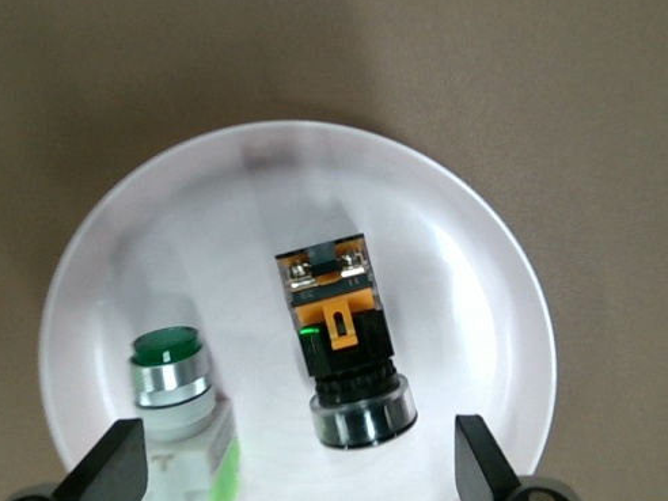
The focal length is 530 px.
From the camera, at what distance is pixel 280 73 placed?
0.183 meters

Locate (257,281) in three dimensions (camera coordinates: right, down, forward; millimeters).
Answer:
(-28, 11, 192)

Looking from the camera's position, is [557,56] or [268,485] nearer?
[557,56]

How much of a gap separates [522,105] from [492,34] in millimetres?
26

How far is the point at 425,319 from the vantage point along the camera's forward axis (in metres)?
0.193

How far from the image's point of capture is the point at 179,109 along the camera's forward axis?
7.33 inches

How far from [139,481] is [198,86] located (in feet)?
0.421

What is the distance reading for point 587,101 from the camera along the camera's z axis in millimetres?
181

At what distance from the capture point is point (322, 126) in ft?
0.558

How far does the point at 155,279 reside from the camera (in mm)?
192

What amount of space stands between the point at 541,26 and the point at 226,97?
112 millimetres

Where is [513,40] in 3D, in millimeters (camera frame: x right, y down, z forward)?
(62, -73, 178)

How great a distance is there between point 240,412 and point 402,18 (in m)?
0.156

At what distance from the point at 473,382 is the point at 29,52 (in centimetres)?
20.1

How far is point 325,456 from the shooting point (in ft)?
0.680

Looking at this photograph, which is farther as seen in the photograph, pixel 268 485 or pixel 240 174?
pixel 268 485

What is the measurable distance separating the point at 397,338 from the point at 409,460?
51 millimetres

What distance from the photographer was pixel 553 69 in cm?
18.0

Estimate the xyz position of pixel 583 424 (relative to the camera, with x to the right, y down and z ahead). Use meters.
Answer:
(0.098, 0.068, 0.206)

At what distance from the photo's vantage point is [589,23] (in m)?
0.176

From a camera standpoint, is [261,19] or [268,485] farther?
[268,485]
